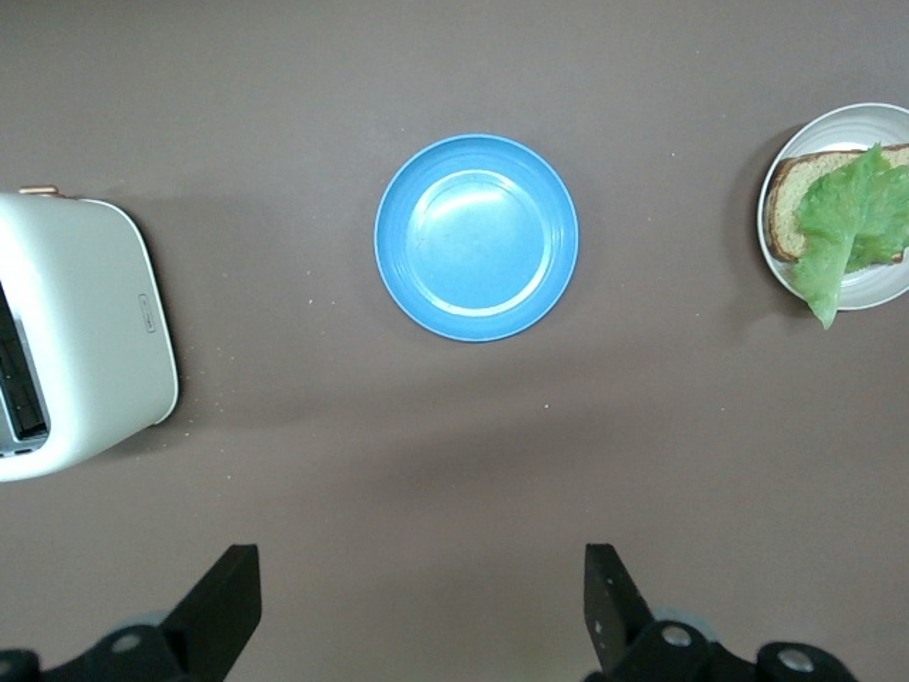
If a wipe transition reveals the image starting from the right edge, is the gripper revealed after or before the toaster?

before

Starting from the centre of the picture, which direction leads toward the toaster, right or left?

left

